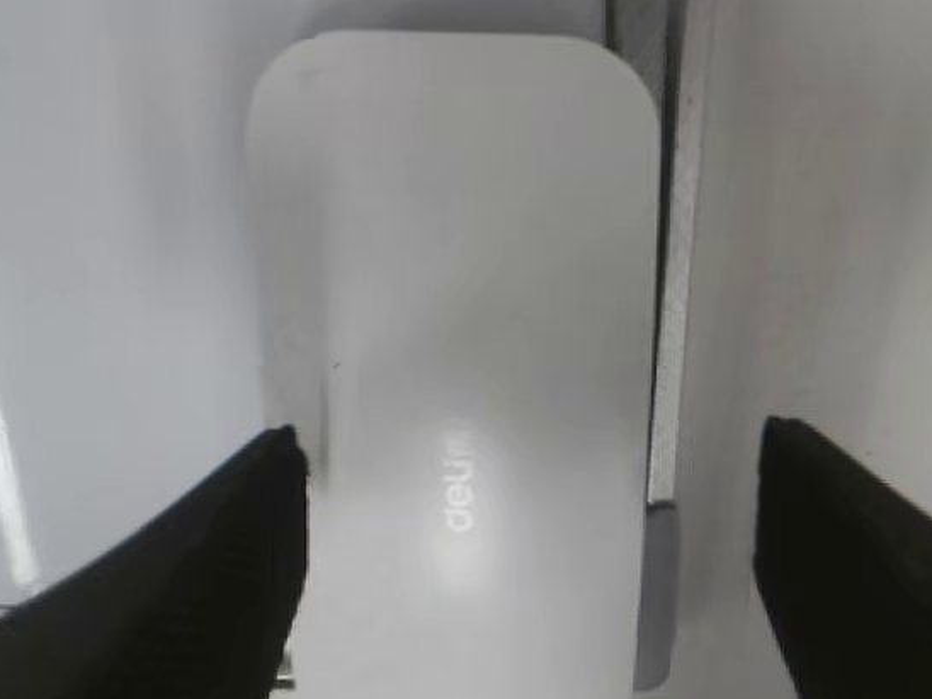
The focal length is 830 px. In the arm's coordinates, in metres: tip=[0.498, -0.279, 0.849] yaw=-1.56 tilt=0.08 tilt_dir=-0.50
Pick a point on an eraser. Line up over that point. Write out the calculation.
Eraser: at (466, 340)
Where the gripper would land: (521, 418)
Gap right in the picture: about -0.009 m
Gap up in the picture: about 0.014 m
Picture right, in the arm's axes = (cos(yaw), sin(yaw)) = (cos(-1.56), sin(-1.56)) = (0.011, -1.000)
Picture up, in the arm's axes = (-sin(yaw), cos(yaw)) = (1.000, 0.011)
Move = gap right * picture right + gap up * picture up = -0.009 * (0.011, -1.000) + 0.014 * (1.000, 0.011) = (0.014, 0.009) m
New position = tip + move = (0.498, -0.279) + (0.014, 0.009) = (0.512, -0.270) m
Length of the move = sqrt(0.014^2 + 0.009^2) = 0.017 m
Lined up before the move (within 0.02 m)? 0.017 < 0.02, so yes
